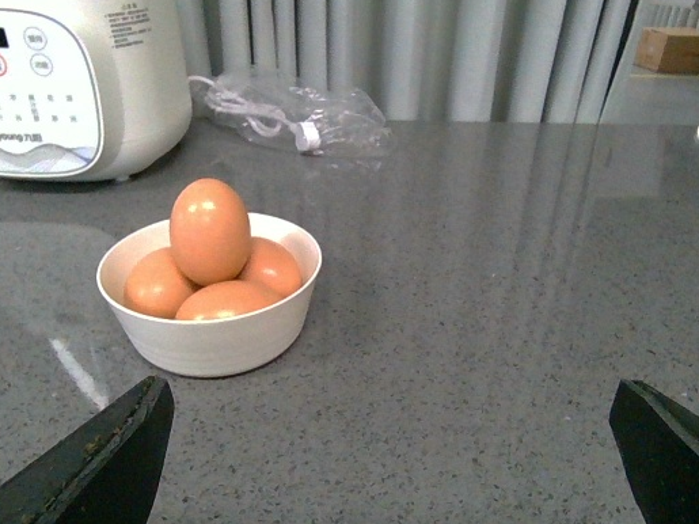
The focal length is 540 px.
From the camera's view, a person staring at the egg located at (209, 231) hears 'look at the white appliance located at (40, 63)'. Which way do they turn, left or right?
Left
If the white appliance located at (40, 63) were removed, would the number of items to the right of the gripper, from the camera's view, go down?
No
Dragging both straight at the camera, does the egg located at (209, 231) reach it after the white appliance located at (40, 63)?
No
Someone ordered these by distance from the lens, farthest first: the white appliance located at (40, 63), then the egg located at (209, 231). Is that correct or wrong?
Correct
